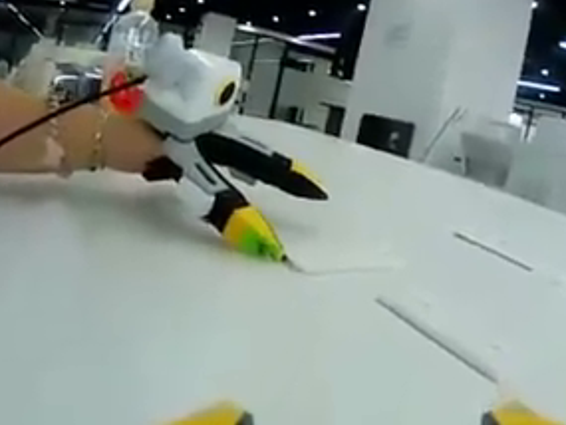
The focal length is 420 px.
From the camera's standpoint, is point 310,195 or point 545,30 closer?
point 310,195

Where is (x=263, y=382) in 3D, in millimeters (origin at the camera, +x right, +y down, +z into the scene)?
(-11, 77, 181)

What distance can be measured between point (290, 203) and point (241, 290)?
255mm

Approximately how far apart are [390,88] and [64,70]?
9.472 ft

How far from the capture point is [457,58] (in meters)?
2.67

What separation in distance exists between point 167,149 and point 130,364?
21.3 centimetres

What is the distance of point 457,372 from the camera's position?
203 mm

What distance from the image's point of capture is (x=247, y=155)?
40.2cm

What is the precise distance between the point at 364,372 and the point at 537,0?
4.77m

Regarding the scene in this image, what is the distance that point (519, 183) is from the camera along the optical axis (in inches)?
46.37

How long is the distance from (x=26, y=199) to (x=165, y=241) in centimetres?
16.0

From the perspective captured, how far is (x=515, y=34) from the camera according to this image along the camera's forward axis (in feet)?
9.40

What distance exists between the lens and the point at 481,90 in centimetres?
288.9

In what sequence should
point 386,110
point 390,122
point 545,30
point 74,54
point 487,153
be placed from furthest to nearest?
point 545,30, point 386,110, point 390,122, point 487,153, point 74,54

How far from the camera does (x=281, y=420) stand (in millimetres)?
158

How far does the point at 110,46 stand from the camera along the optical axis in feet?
1.54

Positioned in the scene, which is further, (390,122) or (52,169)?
(390,122)

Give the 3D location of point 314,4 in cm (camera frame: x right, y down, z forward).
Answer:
(31.4, -263.0, 486.0)

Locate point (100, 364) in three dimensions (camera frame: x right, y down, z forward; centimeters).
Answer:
(-8.5, 6.7, 16.9)

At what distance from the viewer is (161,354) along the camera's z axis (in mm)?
187

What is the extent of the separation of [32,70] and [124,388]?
1.642 feet

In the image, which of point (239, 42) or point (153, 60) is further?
point (239, 42)

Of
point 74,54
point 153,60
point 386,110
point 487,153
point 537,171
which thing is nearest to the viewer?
point 153,60
